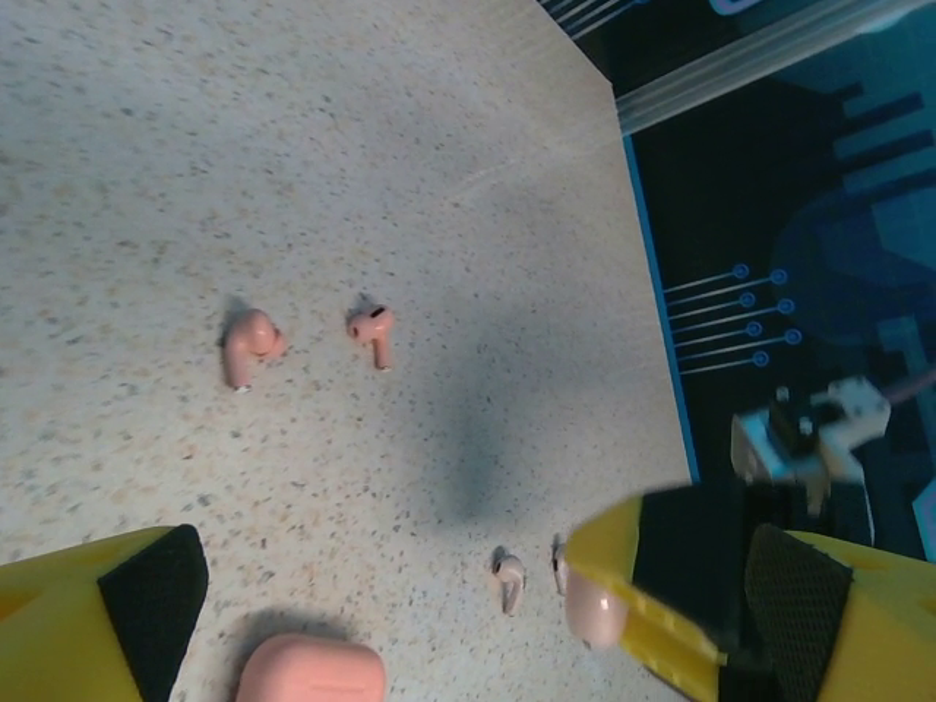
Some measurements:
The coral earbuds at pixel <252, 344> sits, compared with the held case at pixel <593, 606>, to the left in the photo.
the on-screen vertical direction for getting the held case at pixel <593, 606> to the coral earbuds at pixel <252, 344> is up
